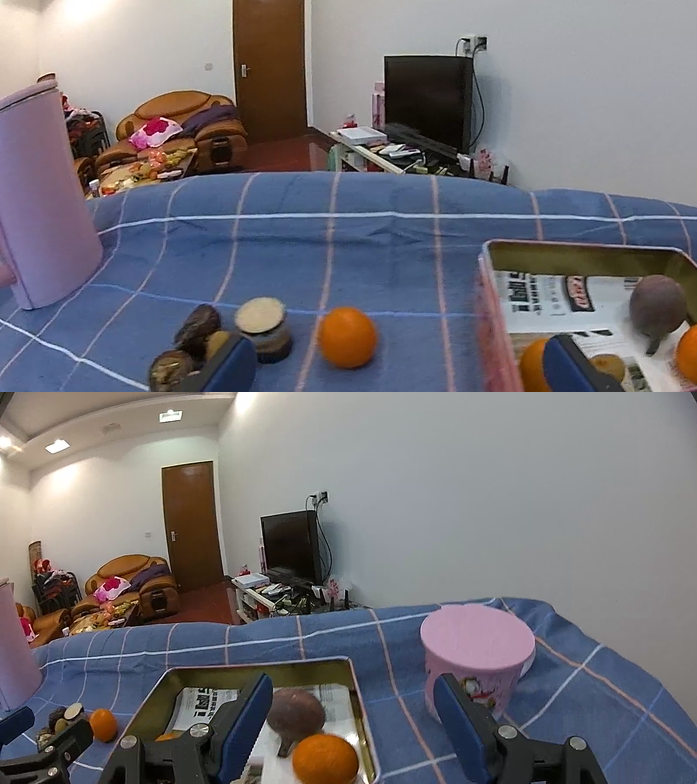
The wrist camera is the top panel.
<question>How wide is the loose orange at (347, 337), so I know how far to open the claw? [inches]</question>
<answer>1.4 in</answer>
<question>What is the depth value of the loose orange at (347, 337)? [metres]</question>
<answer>0.195 m</answer>
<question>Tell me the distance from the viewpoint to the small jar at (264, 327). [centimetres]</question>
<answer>19.3 cm</answer>
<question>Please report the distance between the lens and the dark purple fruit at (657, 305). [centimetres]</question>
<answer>19.3 cm</answer>
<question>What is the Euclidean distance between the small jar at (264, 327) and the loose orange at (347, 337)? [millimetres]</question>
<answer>51 mm</answer>
